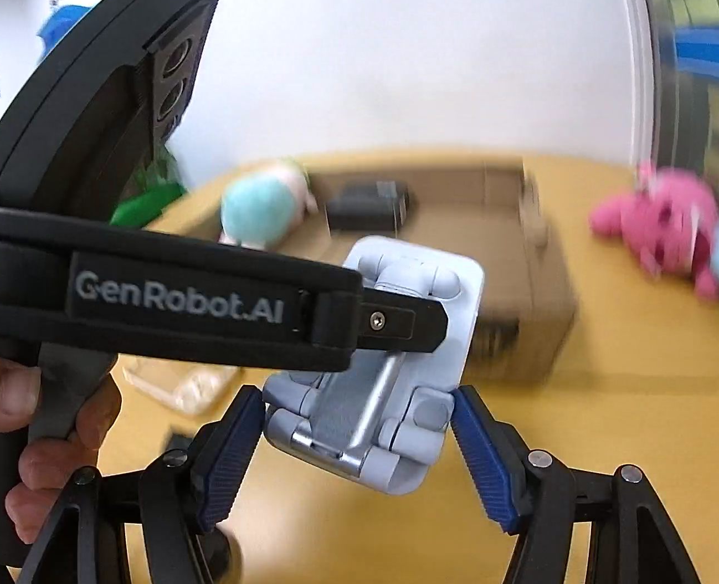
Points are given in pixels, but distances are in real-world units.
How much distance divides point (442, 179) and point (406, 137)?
1.632ft

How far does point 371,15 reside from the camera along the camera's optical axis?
0.705 m

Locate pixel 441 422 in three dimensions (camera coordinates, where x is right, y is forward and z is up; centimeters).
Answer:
(2.7, 10.5, -4.3)

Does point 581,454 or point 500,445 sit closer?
point 500,445

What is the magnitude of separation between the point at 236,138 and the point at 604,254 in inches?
45.09

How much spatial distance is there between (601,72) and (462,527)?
1018 millimetres

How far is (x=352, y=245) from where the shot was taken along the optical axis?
18.29 inches

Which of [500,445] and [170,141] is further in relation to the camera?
[170,141]

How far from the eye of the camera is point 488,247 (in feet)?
1.343

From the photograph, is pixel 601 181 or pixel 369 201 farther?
pixel 601 181

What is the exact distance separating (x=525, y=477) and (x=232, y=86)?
1.243 metres

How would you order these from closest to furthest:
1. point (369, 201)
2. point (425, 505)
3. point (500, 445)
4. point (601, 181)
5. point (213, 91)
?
point (500, 445) < point (425, 505) < point (369, 201) < point (601, 181) < point (213, 91)

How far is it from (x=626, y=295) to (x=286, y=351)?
1.311ft

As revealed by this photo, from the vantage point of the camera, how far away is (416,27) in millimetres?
696

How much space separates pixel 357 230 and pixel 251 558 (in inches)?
16.27

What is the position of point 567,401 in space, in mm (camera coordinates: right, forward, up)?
(164, 222, -85)

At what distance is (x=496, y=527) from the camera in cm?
16.0

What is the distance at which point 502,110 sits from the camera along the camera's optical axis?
76.9cm

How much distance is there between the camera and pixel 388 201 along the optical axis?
466mm

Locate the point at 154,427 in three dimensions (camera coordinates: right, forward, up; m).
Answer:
(-0.191, 0.258, -0.126)

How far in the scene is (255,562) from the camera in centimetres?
16.0

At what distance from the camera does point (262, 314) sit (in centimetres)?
6.0

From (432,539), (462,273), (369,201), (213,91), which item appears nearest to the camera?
(462,273)
